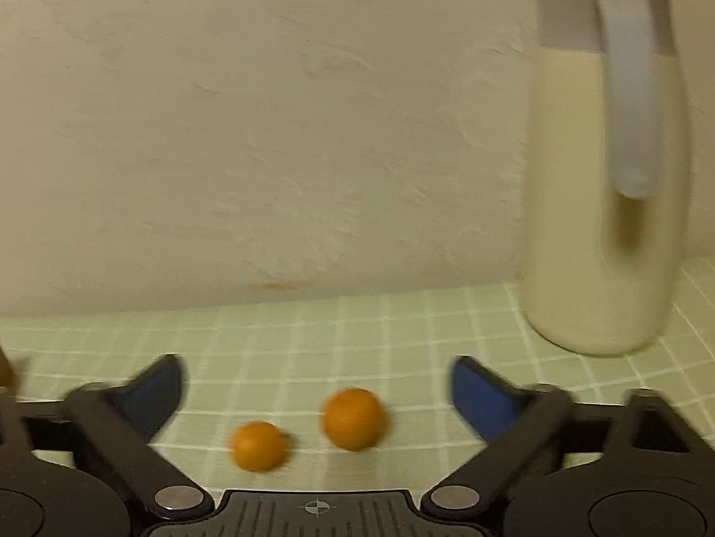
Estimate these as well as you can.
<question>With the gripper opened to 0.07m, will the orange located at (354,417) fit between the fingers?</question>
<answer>yes</answer>
